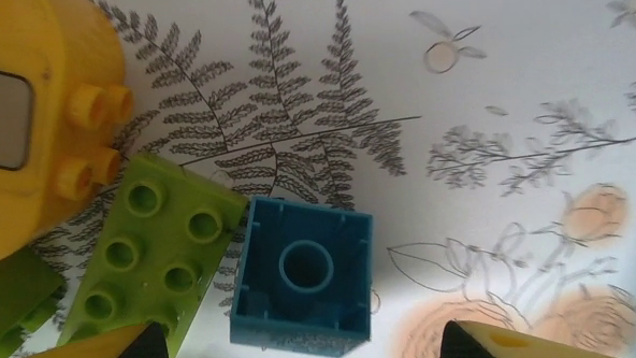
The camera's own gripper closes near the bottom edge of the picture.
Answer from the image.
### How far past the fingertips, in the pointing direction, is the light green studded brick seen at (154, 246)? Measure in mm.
22

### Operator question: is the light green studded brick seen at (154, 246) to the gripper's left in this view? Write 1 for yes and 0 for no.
1

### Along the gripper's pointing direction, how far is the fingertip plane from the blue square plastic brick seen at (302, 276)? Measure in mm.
19

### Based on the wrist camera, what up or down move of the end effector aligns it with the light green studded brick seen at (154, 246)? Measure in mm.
up: 11

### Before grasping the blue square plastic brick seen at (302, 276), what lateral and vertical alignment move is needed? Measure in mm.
left: 0, up: 4

